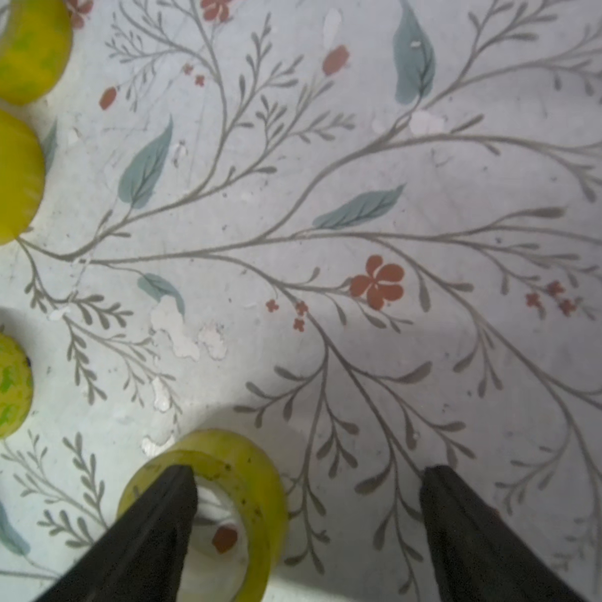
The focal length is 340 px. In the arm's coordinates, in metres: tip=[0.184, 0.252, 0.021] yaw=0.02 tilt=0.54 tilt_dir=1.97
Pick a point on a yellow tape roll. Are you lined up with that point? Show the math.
Yellow tape roll: pixel (252, 469)
Going straight down, the gripper lands at: (316, 470)
Gap right in the image ≈ -0.018 m
Gap up in the image ≈ 0.002 m
Image right, in the arm's axes = (cos(yaw), sin(yaw)) = (cos(0.02), sin(0.02)) = (1.000, 0.020)
Image up, in the arm's axes = (-sin(yaw), cos(yaw)) = (-0.020, 1.000)
Move = gap right × image right + gap up × image up = -0.018 × (1.000, 0.020) + 0.002 × (-0.020, 1.000) = (-0.018, 0.002) m
Goal = tip + move = (0.184, 0.252) + (-0.018, 0.002) = (0.166, 0.254) m
Distance to move = √((-0.018)² + 0.002²) = 0.018 m
Lined up (within 0.02 m)? 0.018 < 0.02, so yes
